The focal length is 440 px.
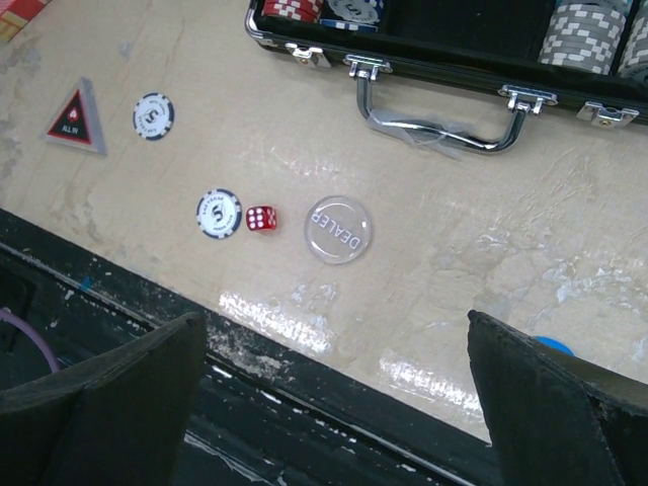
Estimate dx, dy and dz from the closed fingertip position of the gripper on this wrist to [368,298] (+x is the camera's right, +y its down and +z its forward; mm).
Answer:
(29, 12, 172)

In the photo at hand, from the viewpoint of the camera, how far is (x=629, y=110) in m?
0.239

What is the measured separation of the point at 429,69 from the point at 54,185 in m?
0.352

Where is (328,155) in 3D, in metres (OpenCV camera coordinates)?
(0.004, -0.066, 0.331)

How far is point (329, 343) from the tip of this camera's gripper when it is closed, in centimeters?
18.6

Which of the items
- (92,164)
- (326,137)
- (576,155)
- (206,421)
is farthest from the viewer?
(92,164)

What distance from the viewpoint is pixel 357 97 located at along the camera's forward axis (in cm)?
30.8

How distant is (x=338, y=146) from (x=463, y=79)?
0.099 meters

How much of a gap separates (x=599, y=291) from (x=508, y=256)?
0.194 feet

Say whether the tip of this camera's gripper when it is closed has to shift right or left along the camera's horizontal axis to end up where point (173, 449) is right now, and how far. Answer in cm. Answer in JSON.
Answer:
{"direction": "left", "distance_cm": 4.5}

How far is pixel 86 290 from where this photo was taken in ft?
1.320

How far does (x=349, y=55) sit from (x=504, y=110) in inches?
4.33

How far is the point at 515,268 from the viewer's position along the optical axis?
28.8 centimetres

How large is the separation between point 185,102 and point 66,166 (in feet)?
0.449

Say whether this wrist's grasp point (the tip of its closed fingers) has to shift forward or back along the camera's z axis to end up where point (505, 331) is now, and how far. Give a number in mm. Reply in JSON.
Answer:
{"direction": "back", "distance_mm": 32}

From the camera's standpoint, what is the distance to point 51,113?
1.376ft

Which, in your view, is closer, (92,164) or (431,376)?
(431,376)

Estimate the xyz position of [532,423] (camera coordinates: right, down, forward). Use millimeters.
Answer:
(46, 40, 95)

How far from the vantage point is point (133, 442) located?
0.317 feet

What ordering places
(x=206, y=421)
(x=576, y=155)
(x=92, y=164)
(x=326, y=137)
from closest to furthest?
(x=576, y=155), (x=326, y=137), (x=206, y=421), (x=92, y=164)

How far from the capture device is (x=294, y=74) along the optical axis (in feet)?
1.120

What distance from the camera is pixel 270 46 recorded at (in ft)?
1.047

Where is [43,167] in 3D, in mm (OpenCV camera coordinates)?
(-264, -71, 421)

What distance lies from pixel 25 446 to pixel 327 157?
0.287m

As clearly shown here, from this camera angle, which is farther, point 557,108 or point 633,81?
point 557,108

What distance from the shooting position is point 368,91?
301 mm
